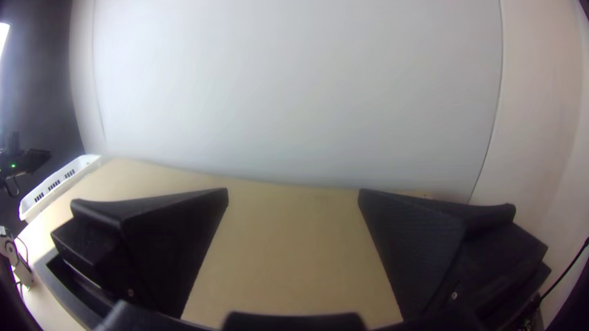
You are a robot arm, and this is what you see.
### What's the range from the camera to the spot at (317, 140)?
625 mm

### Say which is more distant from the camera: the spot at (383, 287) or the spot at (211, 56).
the spot at (211, 56)

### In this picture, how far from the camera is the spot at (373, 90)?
542 mm

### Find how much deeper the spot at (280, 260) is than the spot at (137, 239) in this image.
294 mm

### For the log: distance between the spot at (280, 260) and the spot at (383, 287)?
190 mm

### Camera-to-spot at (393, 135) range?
579 mm

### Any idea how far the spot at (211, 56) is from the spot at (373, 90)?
495 mm

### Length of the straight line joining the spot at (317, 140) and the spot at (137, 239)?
594 mm

